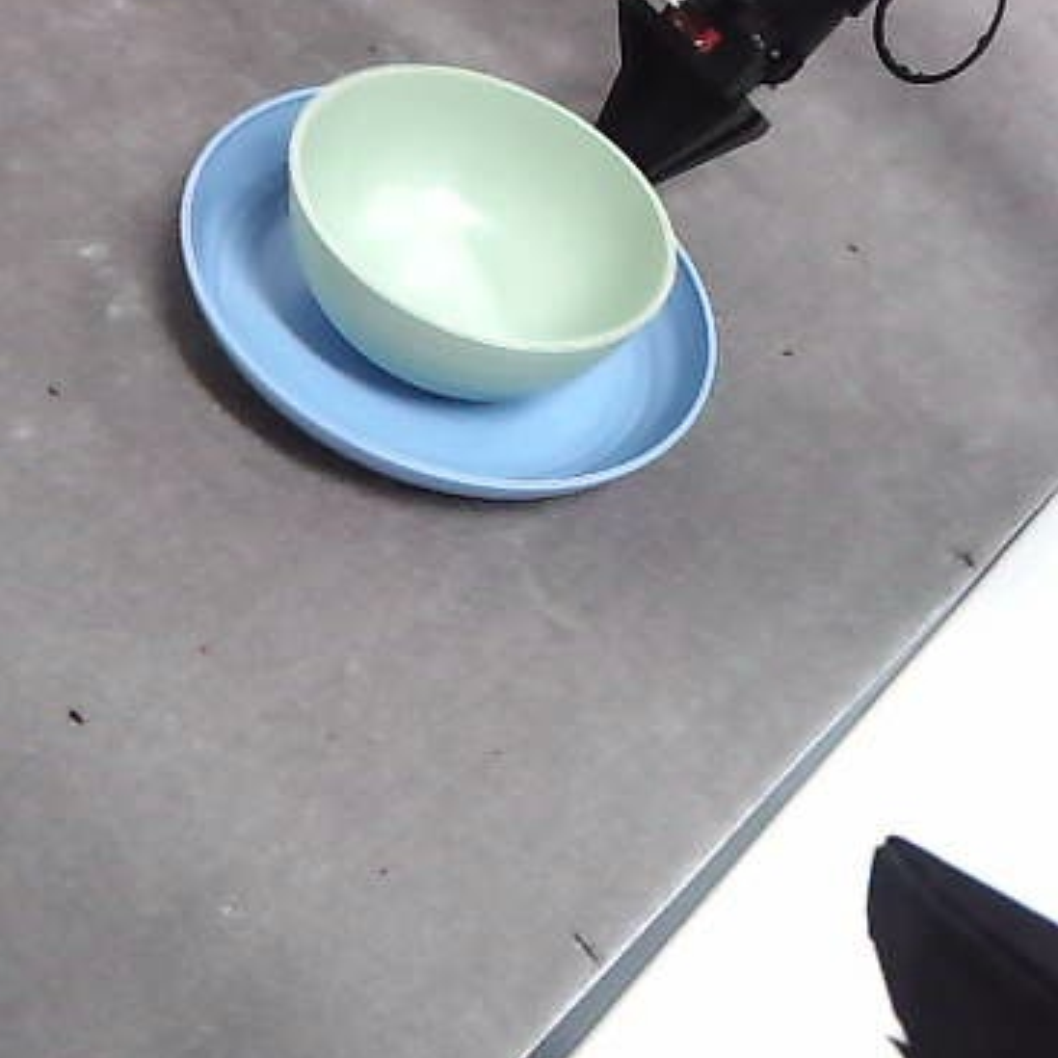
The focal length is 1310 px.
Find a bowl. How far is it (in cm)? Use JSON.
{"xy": [487, 244], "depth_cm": 51.4}
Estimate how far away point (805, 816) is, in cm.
40.9
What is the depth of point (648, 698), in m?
0.420
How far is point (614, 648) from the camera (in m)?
0.429
